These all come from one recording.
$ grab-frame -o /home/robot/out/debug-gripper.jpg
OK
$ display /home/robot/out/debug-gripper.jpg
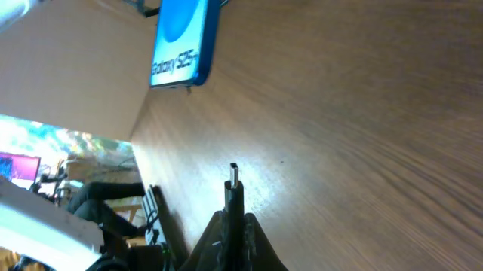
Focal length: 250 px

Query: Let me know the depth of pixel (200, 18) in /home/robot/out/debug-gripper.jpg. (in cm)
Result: 11.9 cm.
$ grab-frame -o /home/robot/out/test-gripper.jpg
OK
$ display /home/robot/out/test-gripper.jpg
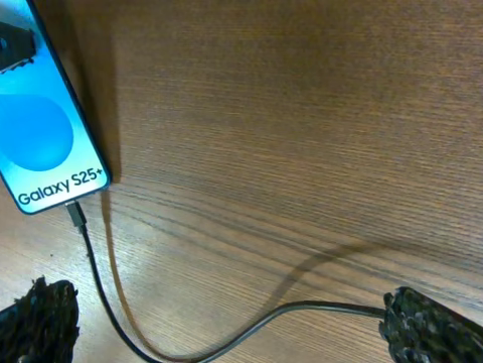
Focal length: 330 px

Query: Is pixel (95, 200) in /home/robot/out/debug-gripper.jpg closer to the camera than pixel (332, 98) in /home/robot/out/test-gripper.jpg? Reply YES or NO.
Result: NO.
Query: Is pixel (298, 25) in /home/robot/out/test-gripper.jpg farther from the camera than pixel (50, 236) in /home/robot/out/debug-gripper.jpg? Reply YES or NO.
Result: NO.
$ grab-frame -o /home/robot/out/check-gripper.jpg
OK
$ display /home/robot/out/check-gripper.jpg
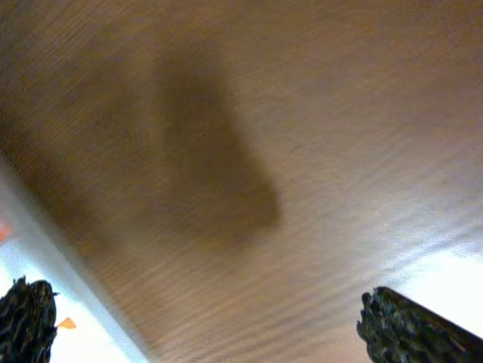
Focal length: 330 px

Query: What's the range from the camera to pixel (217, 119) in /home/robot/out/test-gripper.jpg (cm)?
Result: 20.8 cm.
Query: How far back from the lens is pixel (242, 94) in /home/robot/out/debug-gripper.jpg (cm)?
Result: 43.1 cm.
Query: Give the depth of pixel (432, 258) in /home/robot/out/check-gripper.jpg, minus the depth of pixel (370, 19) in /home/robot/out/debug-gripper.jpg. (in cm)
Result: -14.1 cm.
